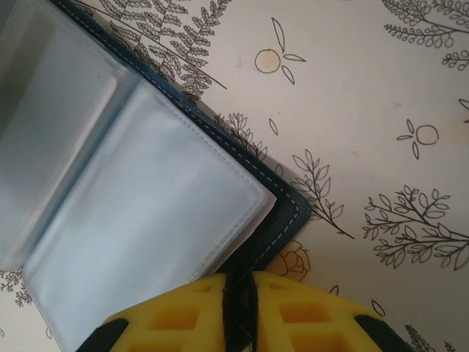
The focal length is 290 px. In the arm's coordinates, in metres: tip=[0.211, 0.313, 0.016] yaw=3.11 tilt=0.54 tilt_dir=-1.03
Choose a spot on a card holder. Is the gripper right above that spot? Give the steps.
Card holder: at (130, 197)
Spot straight below the gripper: (240, 284)
Gap right in the picture ≈ -0.034 m
Gap up in the picture ≈ 0.029 m
Picture right, in the arm's axes = (cos(yaw), sin(yaw)) = (cos(3.11), sin(3.11)) = (-1.000, 0.032)
Picture up, in the arm's axes = (-sin(yaw), cos(yaw)) = (-0.032, -1.000)
Move = gap right · picture right + gap up · picture up = -0.034 · (-1.000, 0.032) + 0.029 · (-0.032, -1.000) = (0.033, -0.030) m
New position = tip + move = (0.211, 0.313) + (0.033, -0.030) = (0.244, 0.283) m
Distance to move = √(0.033² + (-0.030)²) = 0.045 m
Lined up (within 0.02 m)? 0.045 ≥ 0.02, so no
